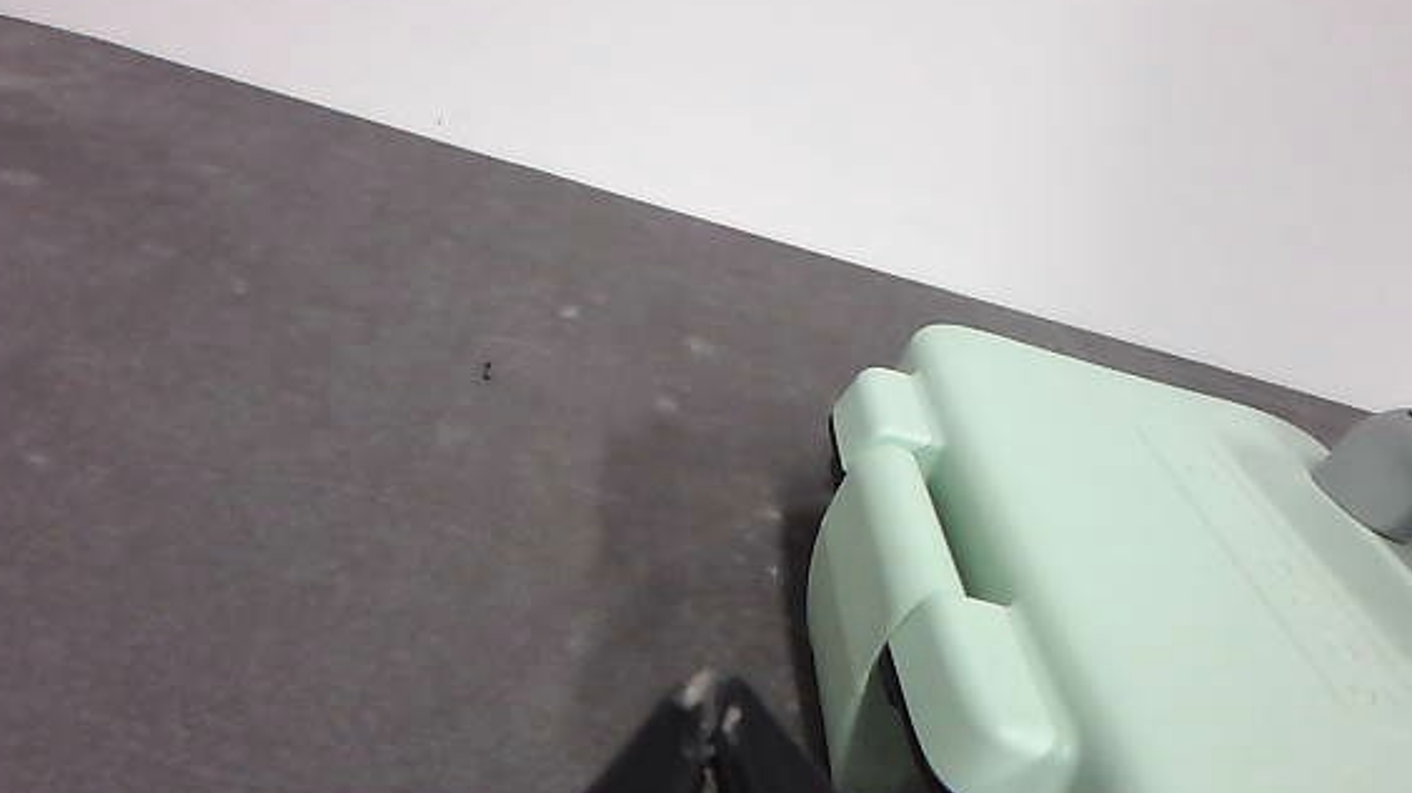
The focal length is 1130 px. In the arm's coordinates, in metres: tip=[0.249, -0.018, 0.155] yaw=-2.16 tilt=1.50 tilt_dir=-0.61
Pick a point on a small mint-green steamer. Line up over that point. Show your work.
Small mint-green steamer: pixel (1182, 706)
Spot straight below the gripper: below the image
Gap right in the image ≈ 0.116 m
Gap up in the image ≈ 0.097 m
Image right, in the arm's axes = (cos(yaw), sin(yaw)) = (cos(-2.16), sin(-2.16)) = (-0.556, -0.831)
Image up, in the arm's axes = (-sin(yaw), cos(yaw)) = (0.831, -0.556)
Move = gap right · image right + gap up · image up = 0.116 · (-0.556, -0.831) + 0.097 · (0.831, -0.556) = (0.016, -0.150) m
New position = tip + move = (0.249, -0.018) + (0.016, -0.150) = (0.265, -0.168) m
Length of the move = √(0.016² + (-0.150)²) = 0.151 m
Lined up already (within 0.02 m)? 0.151 ≥ 0.02, so no
